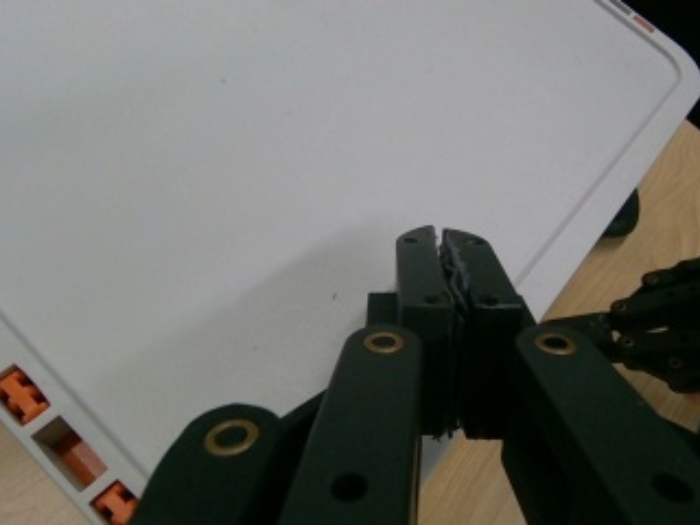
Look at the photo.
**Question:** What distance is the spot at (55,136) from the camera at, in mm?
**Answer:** 114 millimeters

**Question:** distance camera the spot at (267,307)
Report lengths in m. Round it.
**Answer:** 0.10 meters

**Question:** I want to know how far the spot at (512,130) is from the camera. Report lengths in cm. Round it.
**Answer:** 14 centimeters

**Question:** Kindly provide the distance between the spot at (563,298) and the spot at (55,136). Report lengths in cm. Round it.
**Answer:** 31 centimeters

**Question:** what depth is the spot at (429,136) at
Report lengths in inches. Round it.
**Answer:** 5 inches

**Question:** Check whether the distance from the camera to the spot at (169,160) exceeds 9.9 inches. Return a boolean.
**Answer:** false

